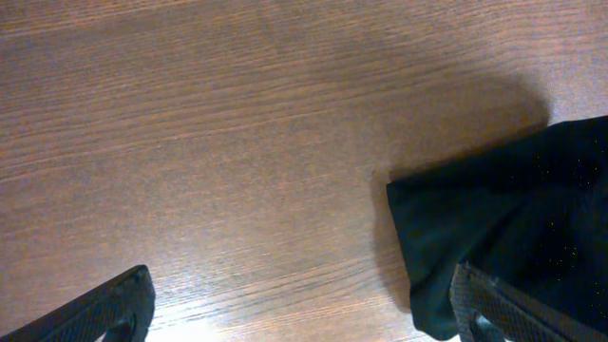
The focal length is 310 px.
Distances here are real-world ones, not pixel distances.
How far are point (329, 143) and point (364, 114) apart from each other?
0.04 metres

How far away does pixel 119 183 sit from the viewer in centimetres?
26.1

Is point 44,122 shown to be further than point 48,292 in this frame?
No

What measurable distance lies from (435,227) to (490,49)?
0.16 m

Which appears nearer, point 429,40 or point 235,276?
point 429,40

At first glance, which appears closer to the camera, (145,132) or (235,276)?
(145,132)

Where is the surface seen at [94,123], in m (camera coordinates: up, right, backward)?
(0.040, -0.173, -0.252)

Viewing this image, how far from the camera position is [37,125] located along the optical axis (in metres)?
0.25

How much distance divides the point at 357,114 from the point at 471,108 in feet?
0.33

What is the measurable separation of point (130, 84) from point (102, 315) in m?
0.23

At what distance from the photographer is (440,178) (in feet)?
0.89

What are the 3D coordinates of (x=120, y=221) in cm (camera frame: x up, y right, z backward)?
(-4.4, -16.1, -26.7)

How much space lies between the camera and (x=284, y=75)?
0.25 m

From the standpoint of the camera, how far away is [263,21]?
0.24 meters

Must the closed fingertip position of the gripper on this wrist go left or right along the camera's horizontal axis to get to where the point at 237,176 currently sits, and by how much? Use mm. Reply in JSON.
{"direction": "left", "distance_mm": 57}

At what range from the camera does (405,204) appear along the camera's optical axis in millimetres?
268

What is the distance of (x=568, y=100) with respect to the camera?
0.27m

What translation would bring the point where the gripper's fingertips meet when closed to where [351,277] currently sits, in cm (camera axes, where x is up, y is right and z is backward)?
(-6.5, 4.5, -19.1)

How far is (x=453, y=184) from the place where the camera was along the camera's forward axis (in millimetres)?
264

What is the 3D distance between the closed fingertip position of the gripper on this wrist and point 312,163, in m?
0.18

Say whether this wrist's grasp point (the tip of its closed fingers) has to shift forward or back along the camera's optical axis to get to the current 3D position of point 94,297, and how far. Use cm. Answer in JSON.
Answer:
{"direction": "back", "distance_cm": 2.4}

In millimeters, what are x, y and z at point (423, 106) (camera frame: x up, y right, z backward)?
(55, 101, -263)

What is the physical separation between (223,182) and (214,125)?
4.9cm

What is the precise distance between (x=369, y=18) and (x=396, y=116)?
82mm

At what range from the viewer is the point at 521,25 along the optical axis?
25.5 centimetres
